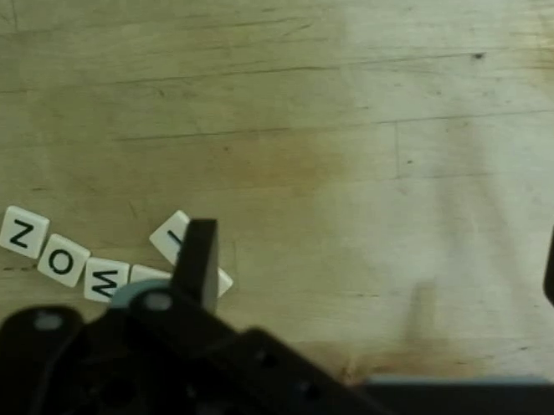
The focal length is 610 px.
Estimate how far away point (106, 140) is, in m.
0.255
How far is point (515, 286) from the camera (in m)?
0.248
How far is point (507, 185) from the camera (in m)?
0.239
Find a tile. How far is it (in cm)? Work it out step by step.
Position in the image: (23, 228)
Opposite edges: (2, 225), (44, 239)
Apparent size = √((44 − 2)² + (239 − 225)²) = 44 px
Physical size ≈ 1.9 cm
Distance = focal length × physical size ÷ apparent size = 610 × 1.9 ÷ 44 = 26.3 cm
